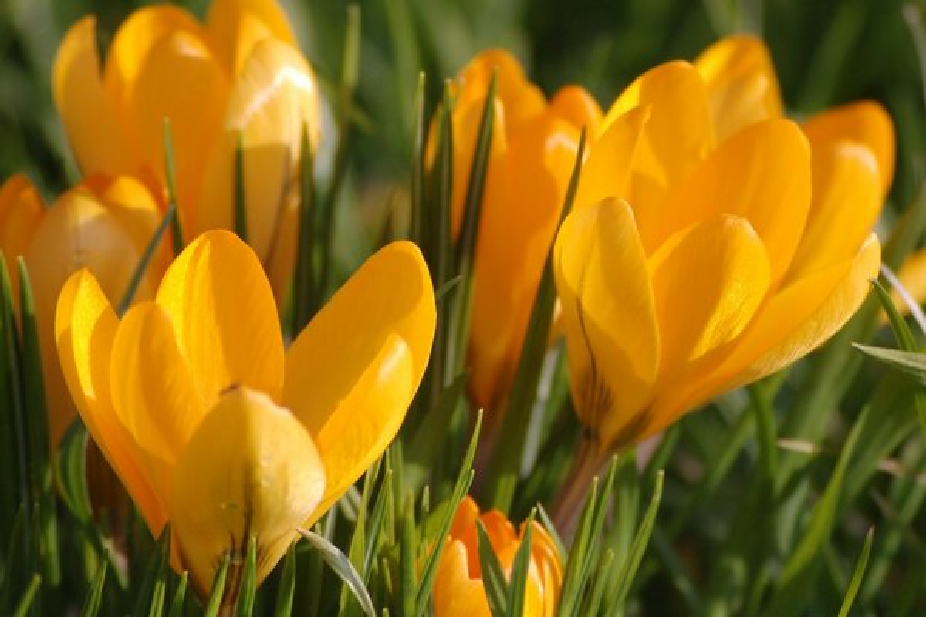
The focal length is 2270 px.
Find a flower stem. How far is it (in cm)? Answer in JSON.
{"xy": [577, 485], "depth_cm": 26.4}
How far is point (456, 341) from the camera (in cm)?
27.5
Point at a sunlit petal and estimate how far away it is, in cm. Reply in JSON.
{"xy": [363, 363], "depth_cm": 23.5}
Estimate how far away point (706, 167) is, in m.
0.26
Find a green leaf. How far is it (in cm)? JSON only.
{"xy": [528, 372], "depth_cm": 26.6}
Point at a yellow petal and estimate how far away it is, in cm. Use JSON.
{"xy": [516, 253], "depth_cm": 27.3}
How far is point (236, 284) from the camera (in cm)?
23.7
